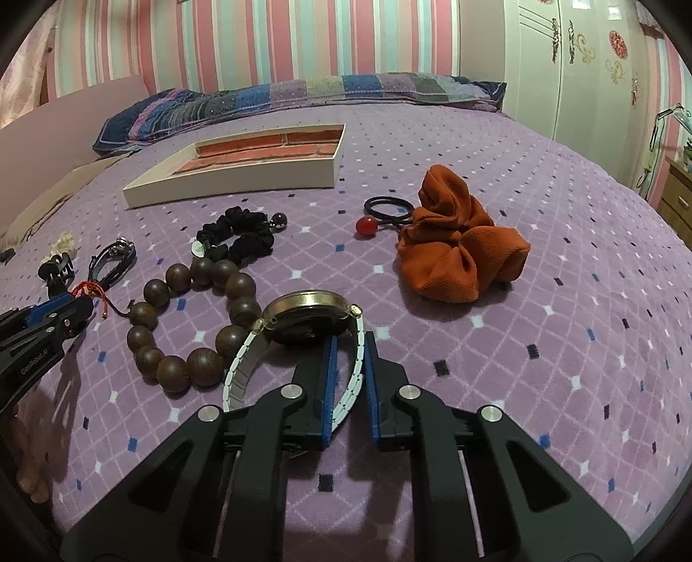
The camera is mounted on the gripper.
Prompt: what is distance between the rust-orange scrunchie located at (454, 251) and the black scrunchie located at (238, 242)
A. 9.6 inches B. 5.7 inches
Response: B.

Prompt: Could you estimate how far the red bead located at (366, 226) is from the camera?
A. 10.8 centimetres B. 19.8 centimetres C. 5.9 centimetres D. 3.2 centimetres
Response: B.

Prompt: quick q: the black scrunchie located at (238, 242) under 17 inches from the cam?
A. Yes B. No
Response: A.

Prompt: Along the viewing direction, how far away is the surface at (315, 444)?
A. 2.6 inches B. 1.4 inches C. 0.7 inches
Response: A.

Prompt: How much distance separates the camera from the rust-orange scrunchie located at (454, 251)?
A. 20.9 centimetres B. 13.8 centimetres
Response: B.

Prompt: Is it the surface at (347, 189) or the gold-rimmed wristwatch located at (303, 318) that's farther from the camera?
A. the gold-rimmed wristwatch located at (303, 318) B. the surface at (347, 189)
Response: B.

